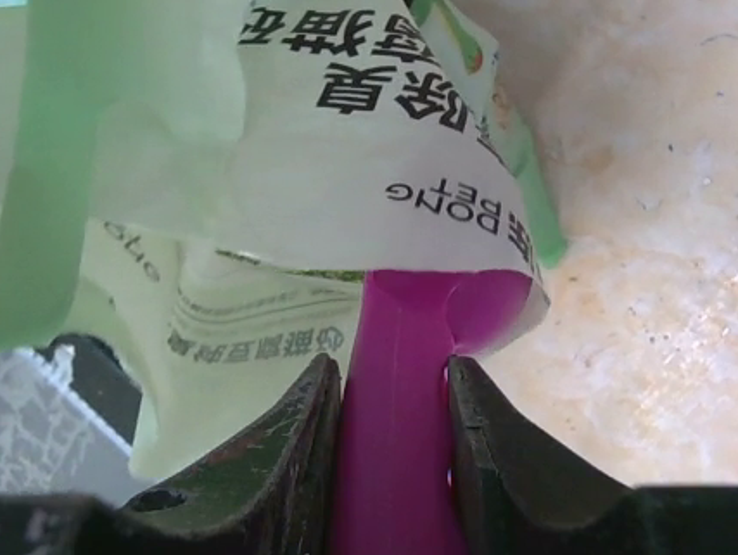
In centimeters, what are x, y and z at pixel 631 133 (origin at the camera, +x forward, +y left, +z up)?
(35.9, -14.4, 7.8)

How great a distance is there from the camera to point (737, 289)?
35.6 centimetres

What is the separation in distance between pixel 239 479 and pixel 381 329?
62mm

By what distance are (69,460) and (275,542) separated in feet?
1.985

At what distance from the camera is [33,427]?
611 mm

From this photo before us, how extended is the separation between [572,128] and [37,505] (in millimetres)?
373

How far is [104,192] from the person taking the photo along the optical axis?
168 mm

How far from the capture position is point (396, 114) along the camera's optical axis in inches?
7.72

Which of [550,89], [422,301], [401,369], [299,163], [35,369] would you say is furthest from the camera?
[35,369]

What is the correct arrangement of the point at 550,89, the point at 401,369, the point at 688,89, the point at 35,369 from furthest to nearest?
the point at 35,369, the point at 550,89, the point at 688,89, the point at 401,369

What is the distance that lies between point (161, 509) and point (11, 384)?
2.014 ft

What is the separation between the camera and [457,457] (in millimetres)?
113

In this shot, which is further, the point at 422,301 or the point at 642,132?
the point at 642,132

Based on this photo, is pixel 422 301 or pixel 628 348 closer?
pixel 422 301

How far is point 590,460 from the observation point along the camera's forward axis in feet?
1.355

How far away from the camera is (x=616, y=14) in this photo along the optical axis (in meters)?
0.348

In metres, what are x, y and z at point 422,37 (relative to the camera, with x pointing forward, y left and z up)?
(0.250, -0.020, 0.089)

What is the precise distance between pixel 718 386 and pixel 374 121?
28.6cm

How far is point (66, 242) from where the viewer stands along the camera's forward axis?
6.34 inches

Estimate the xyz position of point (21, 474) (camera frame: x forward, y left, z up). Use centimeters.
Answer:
(63.2, 31.3, -17.8)

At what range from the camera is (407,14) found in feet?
0.771

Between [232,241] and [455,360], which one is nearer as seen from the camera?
[455,360]

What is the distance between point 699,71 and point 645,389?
18.1 cm
